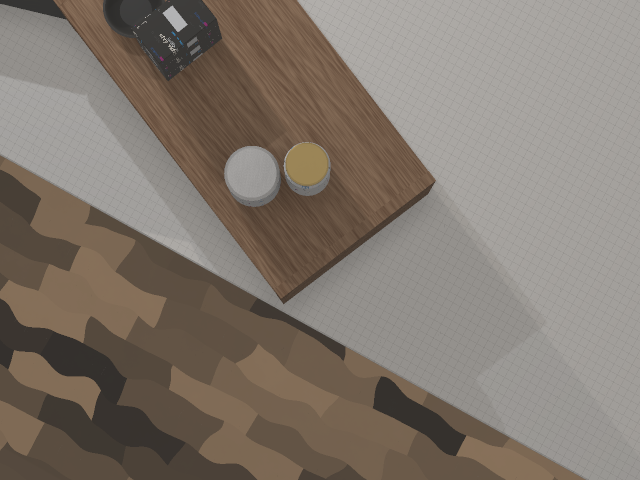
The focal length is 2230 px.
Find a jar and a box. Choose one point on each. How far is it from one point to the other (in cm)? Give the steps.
Jar: pixel (307, 168), depth ≈ 293.8 cm
Box: pixel (177, 34), depth ≈ 291.9 cm
Difference in the image plane ≈ 24.4 cm
Depth difference = 293.8 - 291.9 = 1.9 cm
Total distance = sqrt(difference in the image plane^2 + depth difference^2) = sqrt(24.4^2 + 1.9^2) = 24.5 cm
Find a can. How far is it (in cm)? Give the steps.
Pixel: (252, 176)
Edges: (239, 149), (266, 203)
Apparent span = sqrt((266 - 239)^2 + (203 - 149)^2) = 60 px
Physical span ≈ 8.4 cm
Depth = focal length * physical span / apparent span = 2230 * 8.4 / 60 = 312.2 cm
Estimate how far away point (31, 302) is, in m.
4.180
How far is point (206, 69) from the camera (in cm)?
308.9
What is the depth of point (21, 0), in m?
3.234
